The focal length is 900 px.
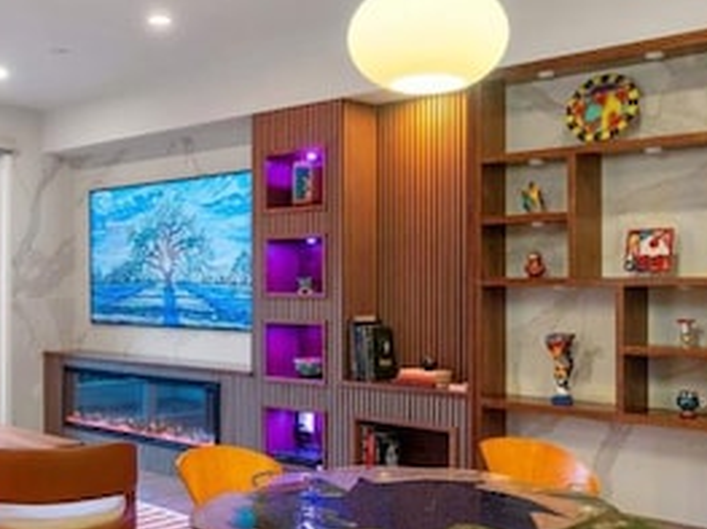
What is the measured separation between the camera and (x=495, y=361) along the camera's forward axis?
483 cm

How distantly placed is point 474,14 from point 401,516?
1.33 m

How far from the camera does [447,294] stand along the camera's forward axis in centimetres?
521

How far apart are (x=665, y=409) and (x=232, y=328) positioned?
9.87ft

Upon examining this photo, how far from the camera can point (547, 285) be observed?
180 inches

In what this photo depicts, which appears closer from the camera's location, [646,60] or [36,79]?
[646,60]

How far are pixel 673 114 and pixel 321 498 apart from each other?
9.10 feet

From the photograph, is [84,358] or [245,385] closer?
[245,385]

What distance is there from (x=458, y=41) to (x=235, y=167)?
4.25 meters

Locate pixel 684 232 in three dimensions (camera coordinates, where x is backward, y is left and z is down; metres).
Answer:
(-4.37, -1.53, -0.15)

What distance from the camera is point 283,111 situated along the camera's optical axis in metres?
5.53

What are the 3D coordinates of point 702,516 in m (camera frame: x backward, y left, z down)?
(-4.34, -1.61, 1.18)

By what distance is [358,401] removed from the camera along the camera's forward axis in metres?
5.16

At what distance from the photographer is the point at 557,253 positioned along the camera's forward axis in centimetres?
478

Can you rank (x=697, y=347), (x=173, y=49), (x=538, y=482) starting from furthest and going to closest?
(x=173, y=49) > (x=697, y=347) > (x=538, y=482)

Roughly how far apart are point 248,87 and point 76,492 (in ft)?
10.1

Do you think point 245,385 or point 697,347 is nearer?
point 697,347

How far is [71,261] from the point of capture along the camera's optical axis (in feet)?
24.8

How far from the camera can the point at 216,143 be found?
6.52 meters

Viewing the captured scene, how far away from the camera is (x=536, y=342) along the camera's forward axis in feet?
15.9

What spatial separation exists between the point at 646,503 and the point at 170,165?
13.6 ft

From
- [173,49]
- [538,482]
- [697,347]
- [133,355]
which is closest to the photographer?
[538,482]

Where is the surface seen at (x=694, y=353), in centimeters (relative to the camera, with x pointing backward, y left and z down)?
(-407, -147, 39)
